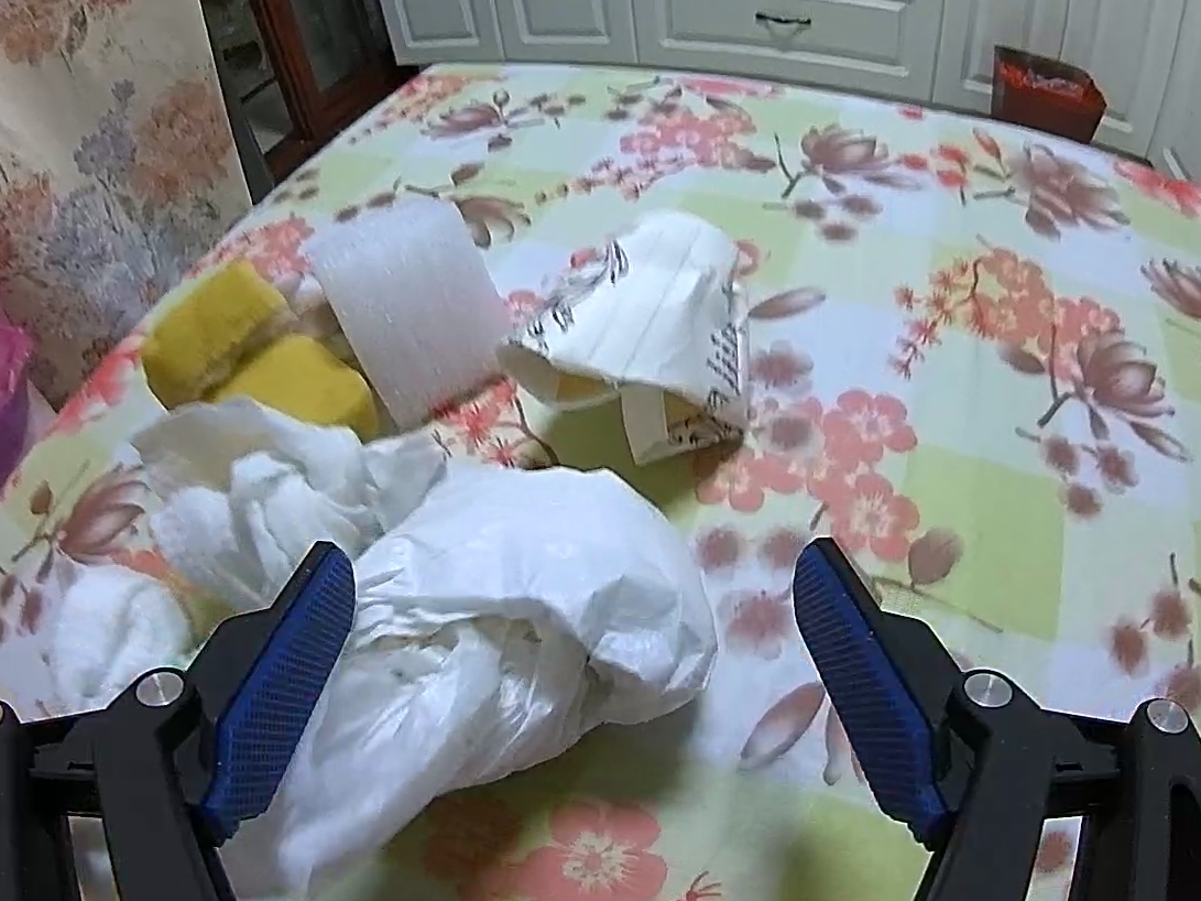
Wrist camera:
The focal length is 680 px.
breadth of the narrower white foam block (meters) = 0.05
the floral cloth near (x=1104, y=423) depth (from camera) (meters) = 0.18
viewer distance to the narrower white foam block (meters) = 0.21
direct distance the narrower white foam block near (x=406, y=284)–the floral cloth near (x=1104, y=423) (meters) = 0.24
